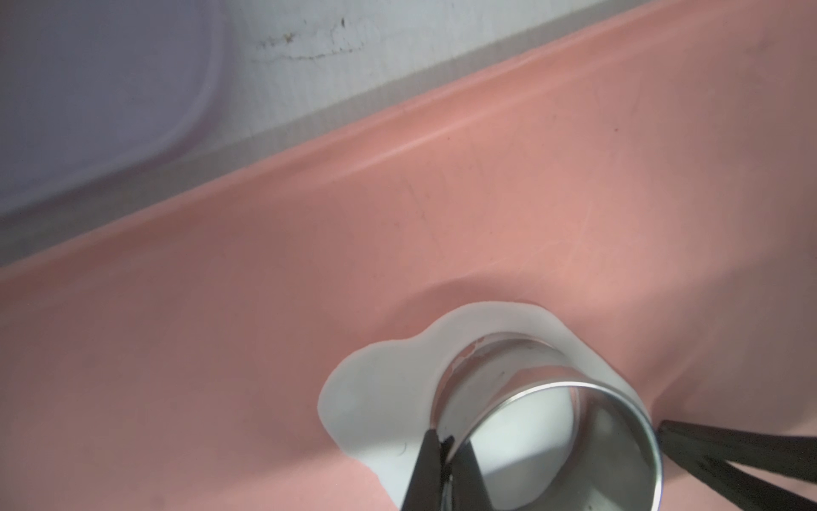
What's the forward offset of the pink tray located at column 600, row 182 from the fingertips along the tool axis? Approximately 0.055 m
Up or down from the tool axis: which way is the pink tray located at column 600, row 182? Up
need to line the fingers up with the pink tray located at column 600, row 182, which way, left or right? Right
